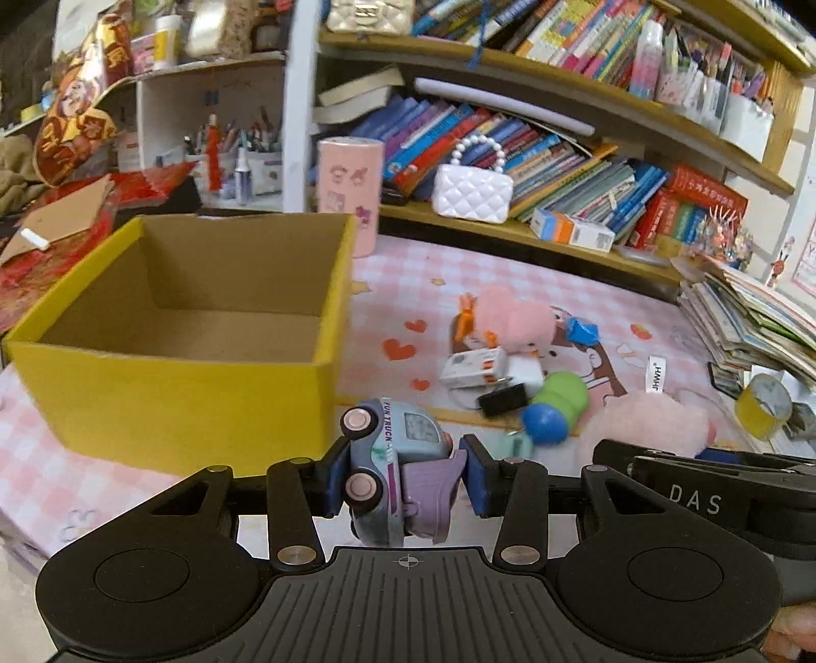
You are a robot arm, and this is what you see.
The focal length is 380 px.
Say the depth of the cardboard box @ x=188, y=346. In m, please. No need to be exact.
Measured from the camera, the cardboard box @ x=188, y=346 is 0.33 meters away.
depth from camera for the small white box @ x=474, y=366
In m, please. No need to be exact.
The small white box @ x=474, y=366 sits 0.32 meters from the camera.
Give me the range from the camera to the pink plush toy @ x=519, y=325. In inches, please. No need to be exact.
The pink plush toy @ x=519, y=325 is at a depth of 12 inches.
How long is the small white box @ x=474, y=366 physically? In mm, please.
At its longest, the small white box @ x=474, y=366 measures roughly 58 millimeters.
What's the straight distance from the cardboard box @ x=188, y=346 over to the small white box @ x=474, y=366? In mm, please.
The distance from the cardboard box @ x=188, y=346 to the small white box @ x=474, y=366 is 273 millimeters.
